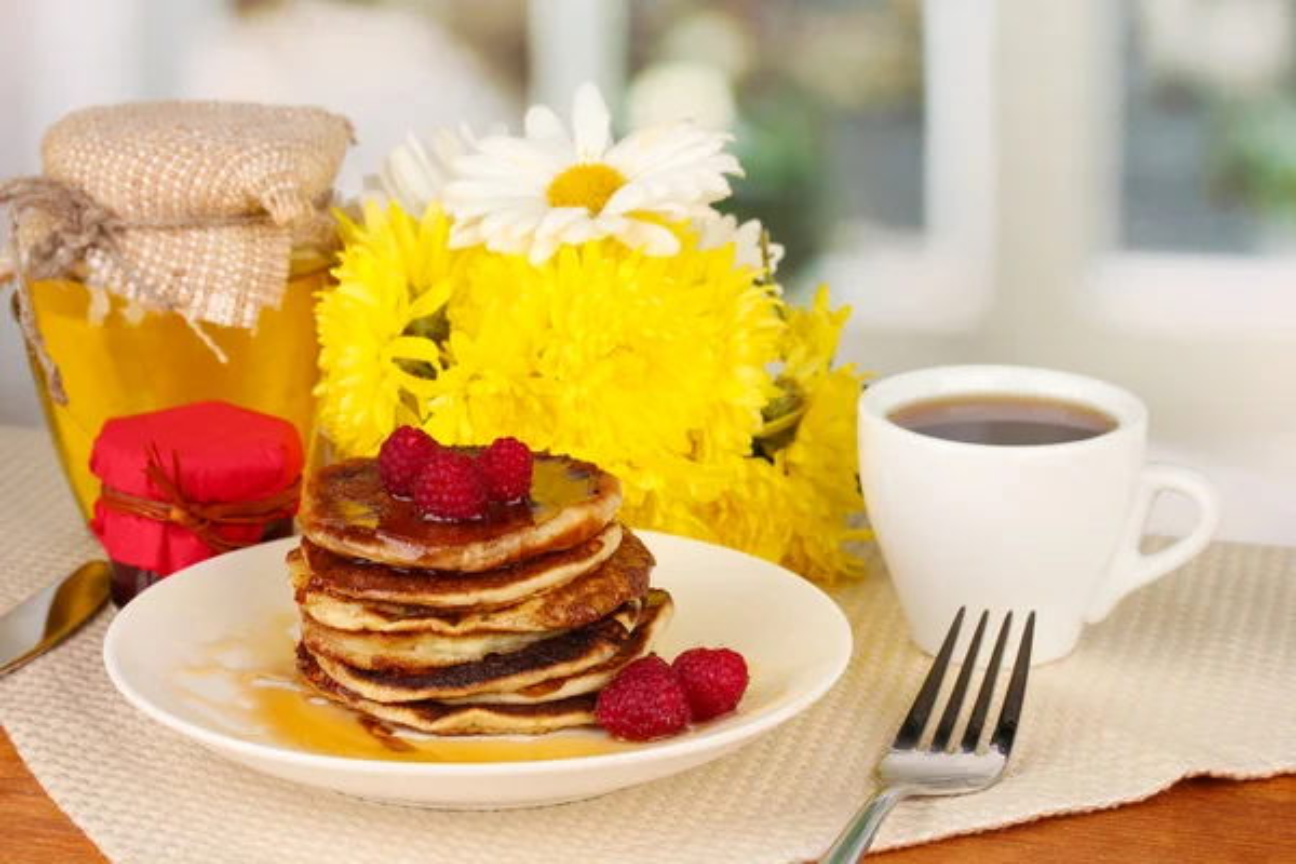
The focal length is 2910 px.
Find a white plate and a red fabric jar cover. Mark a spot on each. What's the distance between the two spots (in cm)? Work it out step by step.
White plate: pixel (253, 603), depth ≈ 86.3 cm
Red fabric jar cover: pixel (193, 482), depth ≈ 89.1 cm
Offset across the image ≈ 4.2 cm
Depth offset = 89.1 − 86.3 = 2.8 cm
Straight-line distance = √(offset across the image² + depth offset²) = √(4.2² + 2.8²) = 5.0 cm
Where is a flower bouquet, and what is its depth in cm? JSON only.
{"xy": [599, 331], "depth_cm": 87.3}
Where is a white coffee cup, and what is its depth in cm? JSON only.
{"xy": [1016, 508], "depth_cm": 84.4}
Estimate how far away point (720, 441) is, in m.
0.892
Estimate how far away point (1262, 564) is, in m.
0.965
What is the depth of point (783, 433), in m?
0.927
